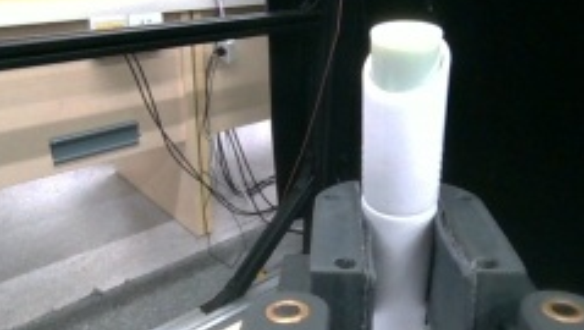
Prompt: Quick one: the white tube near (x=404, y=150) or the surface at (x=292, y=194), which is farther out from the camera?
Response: the surface at (x=292, y=194)

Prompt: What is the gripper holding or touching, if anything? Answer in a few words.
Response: a white cylindrical tube

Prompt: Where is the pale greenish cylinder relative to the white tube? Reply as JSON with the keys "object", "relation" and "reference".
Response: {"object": "pale greenish cylinder", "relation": "in the top of", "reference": "white tube"}

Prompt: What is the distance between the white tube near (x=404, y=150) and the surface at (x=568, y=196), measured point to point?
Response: 1.03 metres

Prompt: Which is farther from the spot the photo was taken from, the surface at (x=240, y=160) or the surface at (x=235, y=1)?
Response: the surface at (x=240, y=160)

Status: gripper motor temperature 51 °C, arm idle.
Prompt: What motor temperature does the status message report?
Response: The gripper motor temperature is 51 °C.

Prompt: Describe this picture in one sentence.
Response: A dark grey gripper has an upright white cylinder between its jaws, with a black frame, hanging cables and light wooden furniture in the background.

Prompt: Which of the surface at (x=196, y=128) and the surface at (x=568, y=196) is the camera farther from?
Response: the surface at (x=196, y=128)

